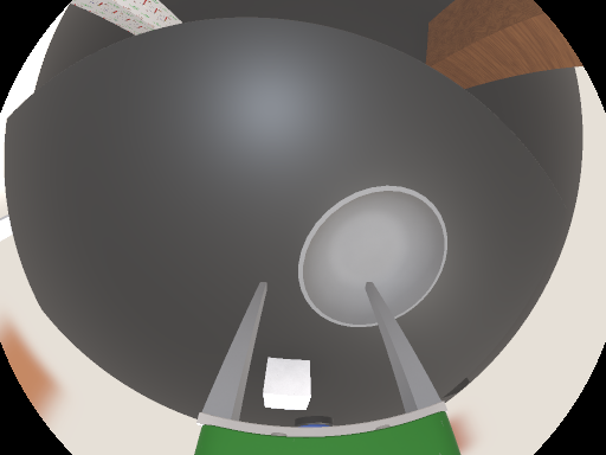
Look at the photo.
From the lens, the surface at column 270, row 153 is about 133 mm away.
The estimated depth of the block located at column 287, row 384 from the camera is 174 mm.
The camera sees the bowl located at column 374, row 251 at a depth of 155 mm.
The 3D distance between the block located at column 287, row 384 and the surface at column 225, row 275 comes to 139 mm.
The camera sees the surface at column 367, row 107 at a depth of 121 mm.
